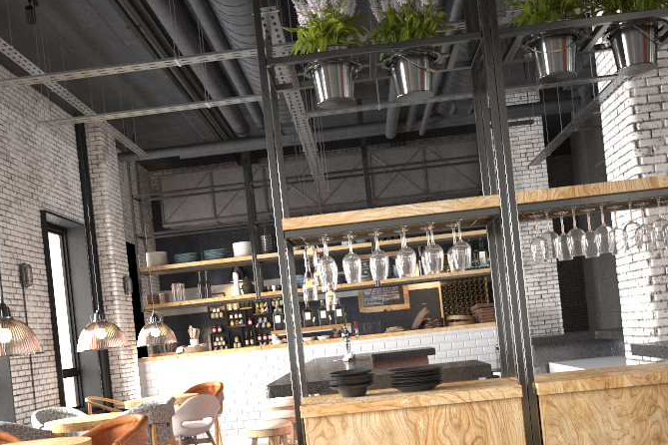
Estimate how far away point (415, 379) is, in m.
4.868
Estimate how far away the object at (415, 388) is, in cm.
489.1
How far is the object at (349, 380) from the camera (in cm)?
493.7
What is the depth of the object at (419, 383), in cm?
489.0
